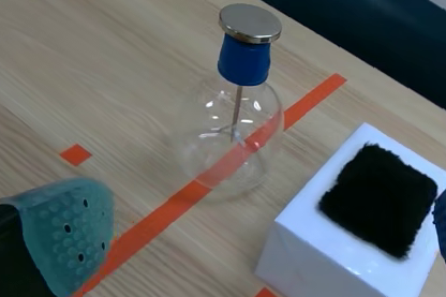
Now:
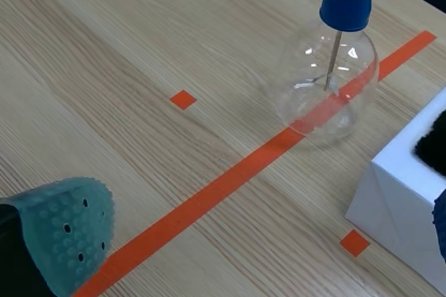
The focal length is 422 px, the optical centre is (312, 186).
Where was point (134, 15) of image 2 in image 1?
[20, 61]
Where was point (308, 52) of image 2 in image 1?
[208, 104]
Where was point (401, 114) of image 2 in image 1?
[312, 159]
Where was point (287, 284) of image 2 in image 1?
out of view
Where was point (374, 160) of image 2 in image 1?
[278, 219]
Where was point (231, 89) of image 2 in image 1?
[131, 141]
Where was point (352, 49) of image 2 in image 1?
[254, 102]
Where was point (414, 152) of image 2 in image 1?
[318, 208]
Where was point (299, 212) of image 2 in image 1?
[205, 273]
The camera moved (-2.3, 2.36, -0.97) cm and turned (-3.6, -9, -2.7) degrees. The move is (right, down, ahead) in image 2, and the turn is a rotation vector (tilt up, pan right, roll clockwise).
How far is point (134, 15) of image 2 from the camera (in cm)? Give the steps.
Same point in image 1: (20, 61)
Lens distortion: too large to triangulate
Depth by eye ≈ 46.8 cm
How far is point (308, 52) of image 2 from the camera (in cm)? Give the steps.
Same point in image 1: (208, 104)
Lens distortion: small
Without the rotation = (208, 104) rotated by (3.6, 9, 2.7) degrees = (280, 75)
Parallax in x = 280 − 308 = -28 px
Pixels from centre = 280 − 312 = -32 px
Depth = (focal length × move right − pixels from centre × move ahead) ÷ parallax = (422 × (-2.3) − (-32) × (-0.97)) ÷ (-28) = (-970.6 − 31.04) ÷ (-28) = -1001.64 ÷ (-28) = 35.8 cm
